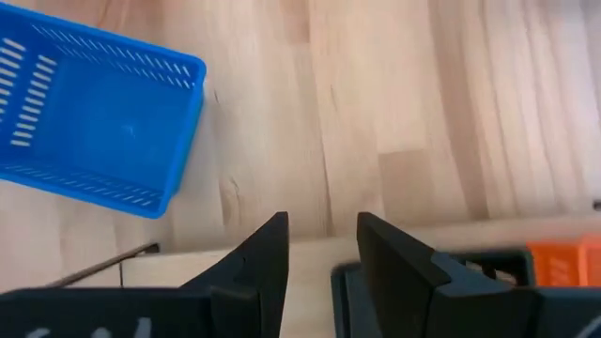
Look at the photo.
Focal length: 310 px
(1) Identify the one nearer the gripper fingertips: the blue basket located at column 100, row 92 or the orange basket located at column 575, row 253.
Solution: The orange basket
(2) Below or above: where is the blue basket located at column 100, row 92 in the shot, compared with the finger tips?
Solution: Above
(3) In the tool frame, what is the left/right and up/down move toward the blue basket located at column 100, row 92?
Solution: 18.1 cm to the left / 2.8 cm up
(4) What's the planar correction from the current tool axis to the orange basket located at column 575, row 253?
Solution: 16.0 cm to the right / 5.8 cm down
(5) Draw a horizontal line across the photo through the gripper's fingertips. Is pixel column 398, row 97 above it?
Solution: Yes
